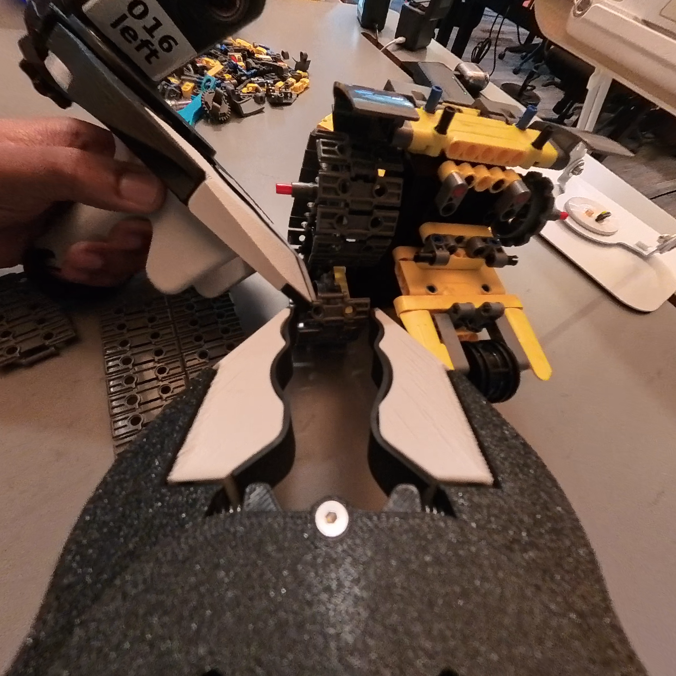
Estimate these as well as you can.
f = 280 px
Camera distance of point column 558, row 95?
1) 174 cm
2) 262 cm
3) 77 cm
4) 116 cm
2
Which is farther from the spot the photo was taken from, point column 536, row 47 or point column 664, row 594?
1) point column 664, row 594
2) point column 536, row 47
2
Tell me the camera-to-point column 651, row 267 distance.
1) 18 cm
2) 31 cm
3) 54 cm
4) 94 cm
2
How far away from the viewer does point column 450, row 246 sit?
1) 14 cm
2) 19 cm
1
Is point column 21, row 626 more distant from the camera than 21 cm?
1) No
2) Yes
1
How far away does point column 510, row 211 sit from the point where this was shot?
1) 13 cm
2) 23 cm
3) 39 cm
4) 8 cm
1
